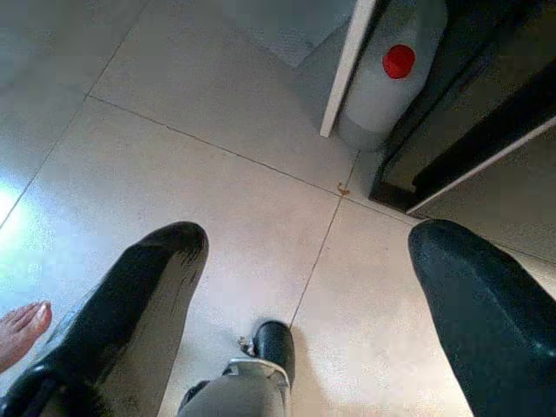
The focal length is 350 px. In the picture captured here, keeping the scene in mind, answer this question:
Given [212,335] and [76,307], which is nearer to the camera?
[76,307]

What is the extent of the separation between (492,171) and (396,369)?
1.224 feet

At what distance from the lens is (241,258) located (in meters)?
0.64

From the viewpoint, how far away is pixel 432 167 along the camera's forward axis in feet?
1.72

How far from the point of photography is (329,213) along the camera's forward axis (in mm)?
671

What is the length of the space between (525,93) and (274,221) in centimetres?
43.2

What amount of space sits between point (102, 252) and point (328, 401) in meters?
0.48

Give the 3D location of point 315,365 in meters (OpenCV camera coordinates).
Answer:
(0.061, 0.280, 0.603)

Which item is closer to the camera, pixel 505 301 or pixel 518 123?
pixel 505 301

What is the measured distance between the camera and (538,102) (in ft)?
1.07

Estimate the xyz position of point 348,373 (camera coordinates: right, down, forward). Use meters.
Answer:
(0.117, 0.294, 0.601)

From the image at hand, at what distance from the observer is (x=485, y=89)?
348 millimetres

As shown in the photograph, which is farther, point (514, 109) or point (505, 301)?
point (514, 109)

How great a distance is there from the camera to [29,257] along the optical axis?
0.64 meters

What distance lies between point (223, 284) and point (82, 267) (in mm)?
260

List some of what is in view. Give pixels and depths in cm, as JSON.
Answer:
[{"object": "red cap", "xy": [391, 73], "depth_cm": 50.2}]

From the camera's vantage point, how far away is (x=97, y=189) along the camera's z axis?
2.212 feet

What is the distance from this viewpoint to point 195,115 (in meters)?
0.72
